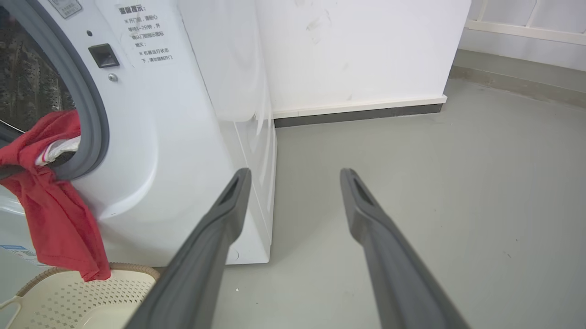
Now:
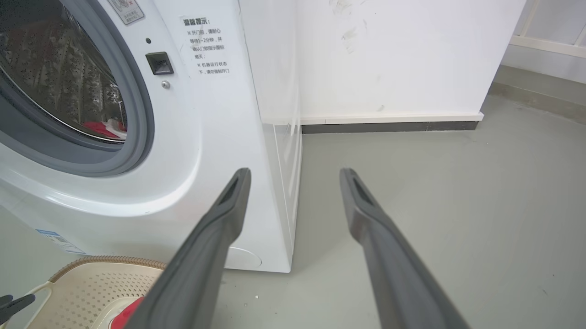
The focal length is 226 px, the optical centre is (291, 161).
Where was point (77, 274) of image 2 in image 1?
[47, 285]
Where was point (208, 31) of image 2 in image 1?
[145, 18]
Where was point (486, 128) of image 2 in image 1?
[451, 110]
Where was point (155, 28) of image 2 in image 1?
[94, 20]
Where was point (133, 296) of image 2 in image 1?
[111, 303]
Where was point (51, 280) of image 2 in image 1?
[19, 294]
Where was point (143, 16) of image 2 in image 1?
[80, 9]
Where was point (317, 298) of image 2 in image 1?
[297, 284]
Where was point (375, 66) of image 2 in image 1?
[340, 56]
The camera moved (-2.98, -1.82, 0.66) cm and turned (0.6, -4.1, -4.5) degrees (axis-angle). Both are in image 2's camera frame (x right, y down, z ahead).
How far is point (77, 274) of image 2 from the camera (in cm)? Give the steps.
Match in image 1: (47, 285)
Lens distortion: too large to triangulate
Depth by eye ≈ 43.5 cm
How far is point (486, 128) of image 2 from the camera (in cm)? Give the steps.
Match in image 1: (451, 110)
Lens distortion: too large to triangulate
Depth by eye ≈ 87.5 cm
